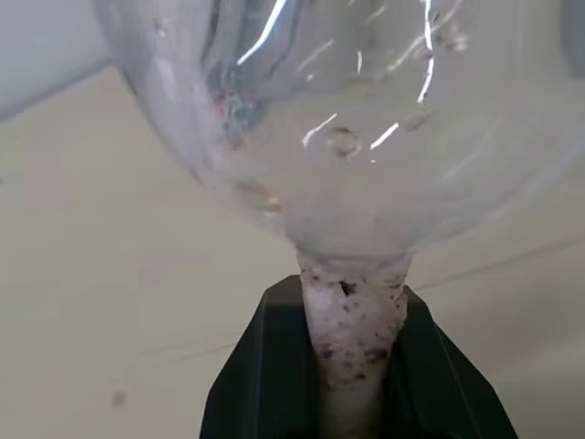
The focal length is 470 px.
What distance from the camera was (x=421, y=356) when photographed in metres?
0.065

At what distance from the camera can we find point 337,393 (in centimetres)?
6.6

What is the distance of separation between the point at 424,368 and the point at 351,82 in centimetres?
4.8

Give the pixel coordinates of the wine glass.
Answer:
(325,103)

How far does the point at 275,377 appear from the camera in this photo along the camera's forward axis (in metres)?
0.061

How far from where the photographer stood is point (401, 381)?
0.205ft

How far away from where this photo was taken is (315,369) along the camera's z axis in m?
0.064

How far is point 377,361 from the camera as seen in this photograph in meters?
0.066

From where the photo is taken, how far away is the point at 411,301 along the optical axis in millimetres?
76

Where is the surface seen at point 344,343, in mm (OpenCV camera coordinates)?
(7, 17, 65)

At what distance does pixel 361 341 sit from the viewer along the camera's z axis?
6.5 centimetres

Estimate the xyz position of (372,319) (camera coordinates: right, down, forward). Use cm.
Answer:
(1.1, 1.4, 6.4)
